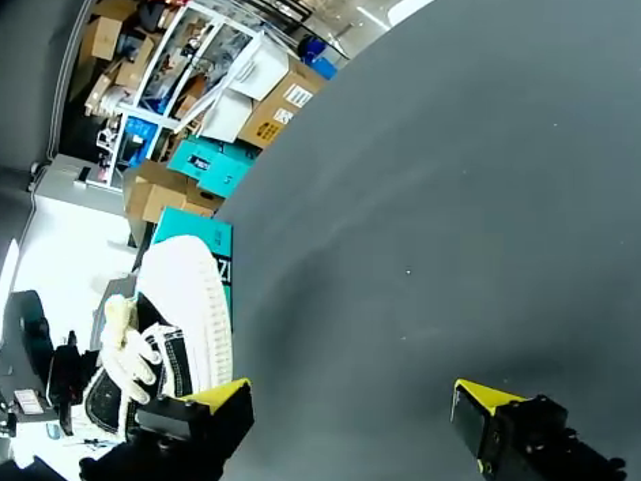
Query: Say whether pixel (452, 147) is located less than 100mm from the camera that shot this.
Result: No
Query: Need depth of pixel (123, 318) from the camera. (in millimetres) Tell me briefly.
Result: It's roughly 177mm from the lens.
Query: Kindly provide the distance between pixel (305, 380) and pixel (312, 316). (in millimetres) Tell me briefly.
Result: Roughly 72mm in a straight line.
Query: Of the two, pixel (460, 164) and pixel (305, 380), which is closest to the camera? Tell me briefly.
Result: Pretty sure it's pixel (460, 164).
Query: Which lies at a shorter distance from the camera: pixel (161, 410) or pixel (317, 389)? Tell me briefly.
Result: Should be pixel (161, 410).
